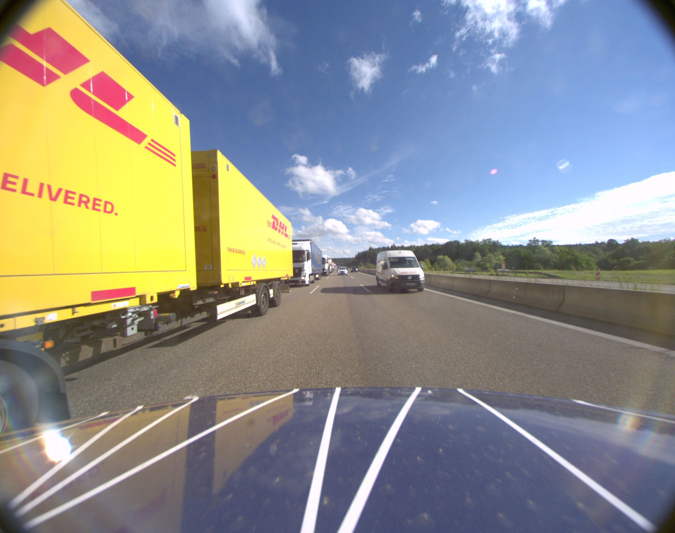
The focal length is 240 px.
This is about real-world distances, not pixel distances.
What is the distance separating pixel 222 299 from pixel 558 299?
990cm

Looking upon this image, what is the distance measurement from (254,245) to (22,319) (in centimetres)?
521

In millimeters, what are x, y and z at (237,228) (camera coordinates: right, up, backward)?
(-2521, 1002, -5906)

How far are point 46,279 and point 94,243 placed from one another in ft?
1.73

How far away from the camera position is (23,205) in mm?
1884

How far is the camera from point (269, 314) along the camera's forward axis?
8.64 meters

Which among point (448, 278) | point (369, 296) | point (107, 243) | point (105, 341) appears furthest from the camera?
point (448, 278)

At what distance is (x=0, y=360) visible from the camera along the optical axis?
2.15 metres

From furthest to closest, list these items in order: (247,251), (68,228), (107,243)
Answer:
(247,251), (107,243), (68,228)

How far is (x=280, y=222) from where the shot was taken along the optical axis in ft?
34.0

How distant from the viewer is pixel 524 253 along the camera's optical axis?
77301 millimetres

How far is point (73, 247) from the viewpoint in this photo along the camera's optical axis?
2225 millimetres

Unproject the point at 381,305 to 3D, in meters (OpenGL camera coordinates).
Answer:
(1.77, -1.52, -9.96)

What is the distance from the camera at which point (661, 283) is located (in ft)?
65.5

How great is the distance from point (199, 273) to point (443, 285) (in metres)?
14.4

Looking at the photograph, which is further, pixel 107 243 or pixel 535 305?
pixel 535 305

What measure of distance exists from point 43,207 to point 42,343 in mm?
1153

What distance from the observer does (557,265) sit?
75.0m

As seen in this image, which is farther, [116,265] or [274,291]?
[274,291]

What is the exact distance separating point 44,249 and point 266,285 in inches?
307

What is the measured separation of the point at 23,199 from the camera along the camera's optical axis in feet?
6.17

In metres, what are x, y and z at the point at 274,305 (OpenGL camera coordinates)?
(-2.53, -1.44, -9.32)

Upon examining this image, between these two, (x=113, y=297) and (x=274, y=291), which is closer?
(x=113, y=297)
